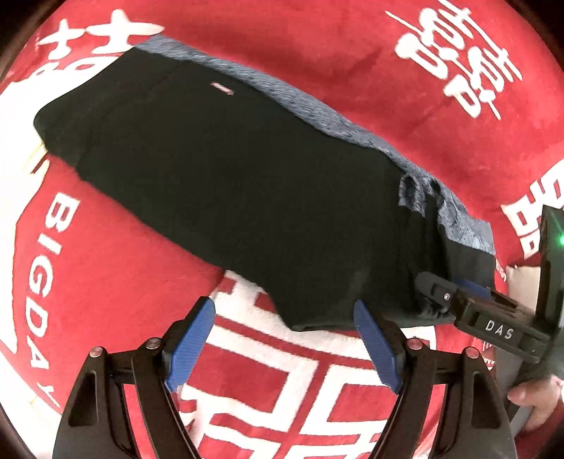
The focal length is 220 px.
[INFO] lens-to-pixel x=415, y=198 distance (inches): 8.2
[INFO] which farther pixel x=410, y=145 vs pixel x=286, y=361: pixel x=410, y=145
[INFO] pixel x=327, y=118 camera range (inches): 8.1
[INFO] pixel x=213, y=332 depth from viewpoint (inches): 6.0
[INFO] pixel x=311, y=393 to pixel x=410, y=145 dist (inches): 13.1
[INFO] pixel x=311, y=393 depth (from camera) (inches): 5.8
